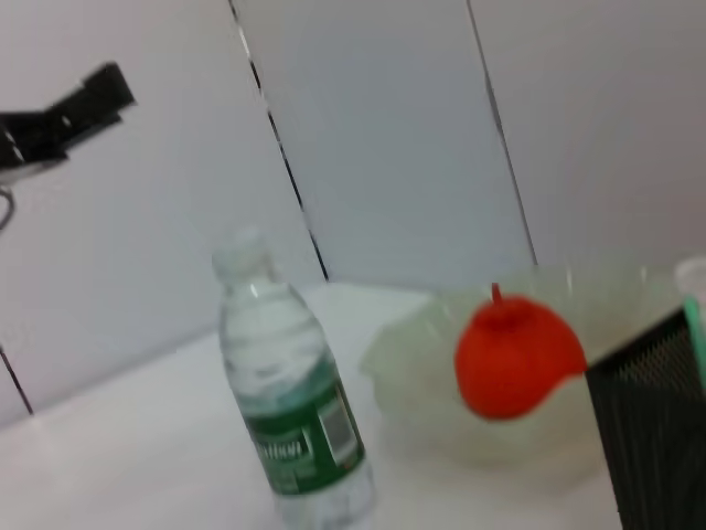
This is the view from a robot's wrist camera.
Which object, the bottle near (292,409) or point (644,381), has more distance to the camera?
the bottle near (292,409)
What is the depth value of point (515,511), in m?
approximately 0.350 meters
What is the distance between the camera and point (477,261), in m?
approximately 0.671 meters
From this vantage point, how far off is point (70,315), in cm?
approximately 80.1 centimeters
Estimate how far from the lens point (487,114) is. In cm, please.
approximately 57.8 centimeters
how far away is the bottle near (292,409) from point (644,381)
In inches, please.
approximately 7.1 inches
